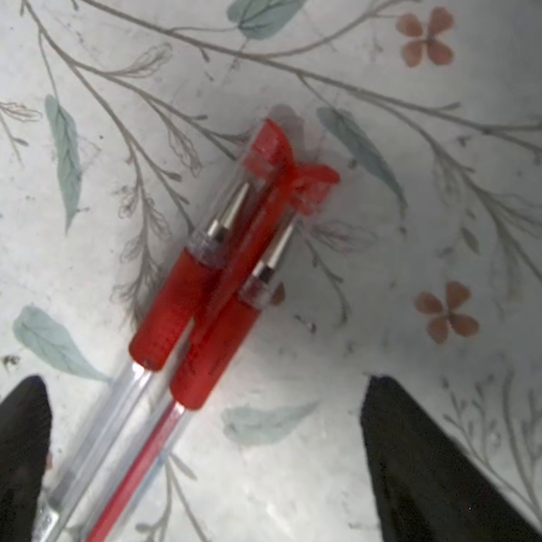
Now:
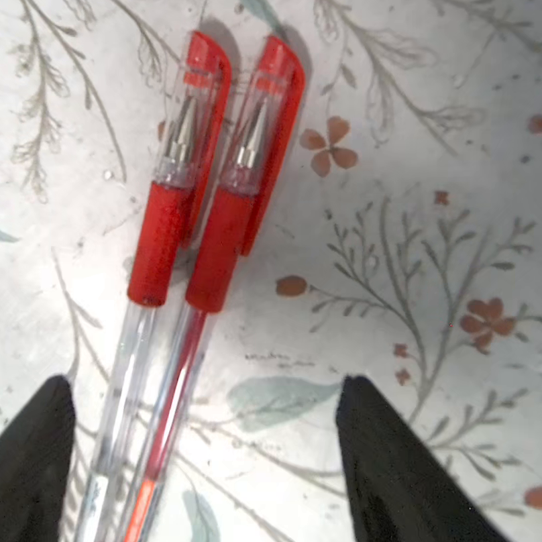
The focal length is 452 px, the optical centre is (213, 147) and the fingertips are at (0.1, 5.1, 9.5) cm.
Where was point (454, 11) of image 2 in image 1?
out of view
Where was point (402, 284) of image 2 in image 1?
[526, 466]
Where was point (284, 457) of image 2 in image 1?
out of view
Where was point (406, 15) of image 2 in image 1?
[535, 181]
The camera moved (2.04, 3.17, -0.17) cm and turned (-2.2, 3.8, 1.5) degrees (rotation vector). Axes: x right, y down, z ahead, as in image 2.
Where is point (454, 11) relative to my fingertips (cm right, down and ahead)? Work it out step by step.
In image 1: out of view, so can't triangulate
Depth ≈ 11.0 cm
Right of the camera ≈ 5.9 cm
Down from the camera ≈ -3.1 cm
Offset = (right, down, depth) - fingertips = (5.9, -3.1, 11.0) - (0.1, 5.1, 9.5) = (5.8, -8.2, 1.5) cm
Between the fingers? no
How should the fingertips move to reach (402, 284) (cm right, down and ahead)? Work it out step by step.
In image 1: (526, 466)
Lens distortion: small
With the camera's turn undone = (526, 466) rotated by (2.2, -3.8, -1.5) degrees = (484, 421)
Disparity in y = 421 - 284 = 137 px
Pixels from centre = 421 - 147 = 274 px
Depth = (focal length * move down - pixels from centre * move ahead) / disparity = (452 * 3.17 - 274 * (-0.17)) / 137 = (1432.84 - (-46.58)) / 137 = 1479.42 / 137 = 10.8 cm
Right of the camera ≈ 4.5 cm
Down from the camera ≈ 3.1 cm
Offset = (right, down, depth) - fingertips = (4.5, 3.1, 10.8) - (0.1, 5.1, 9.5) = (4.4, -2.0, 1.3) cm
Between the fingers? no
